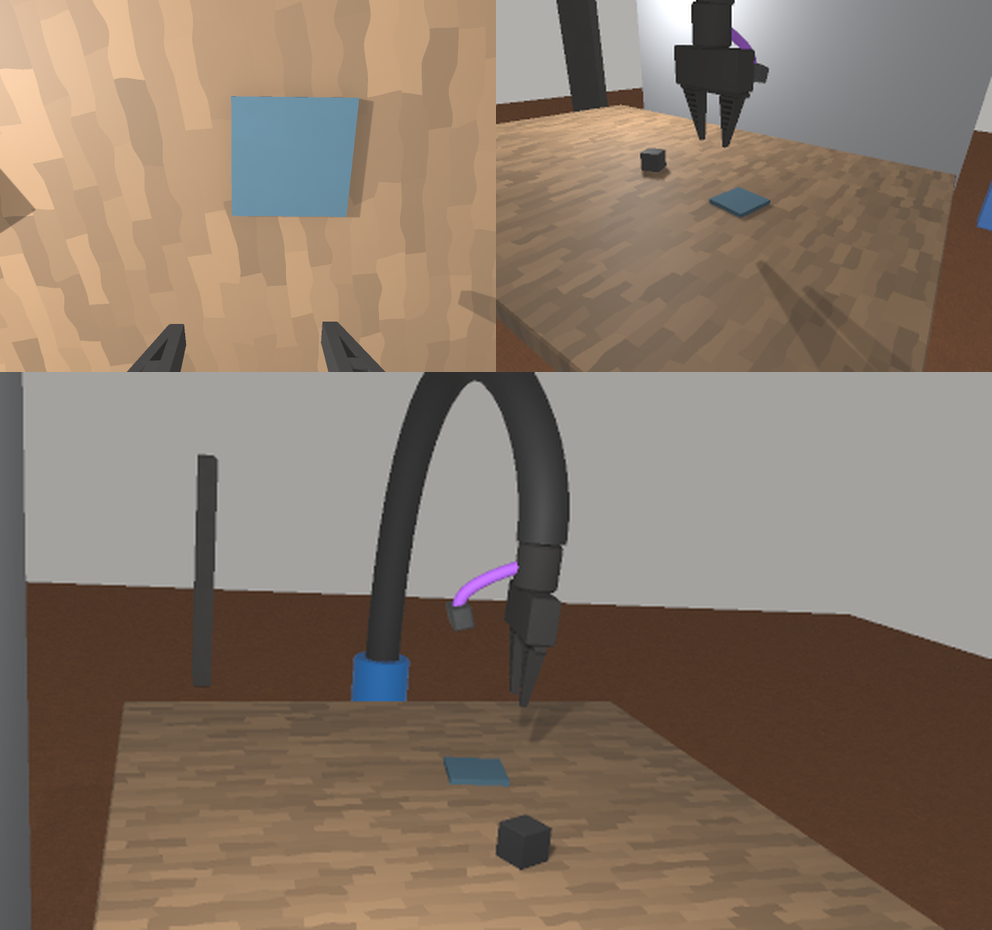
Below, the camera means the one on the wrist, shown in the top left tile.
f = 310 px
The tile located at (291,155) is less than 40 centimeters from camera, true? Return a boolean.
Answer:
true
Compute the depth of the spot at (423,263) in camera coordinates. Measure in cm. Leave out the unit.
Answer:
20.5
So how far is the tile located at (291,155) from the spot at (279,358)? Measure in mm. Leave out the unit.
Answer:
151
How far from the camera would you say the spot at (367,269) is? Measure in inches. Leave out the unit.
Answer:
8.1
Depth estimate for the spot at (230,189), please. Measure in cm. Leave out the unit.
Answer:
19.0
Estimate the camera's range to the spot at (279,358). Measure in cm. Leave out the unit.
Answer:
22.7
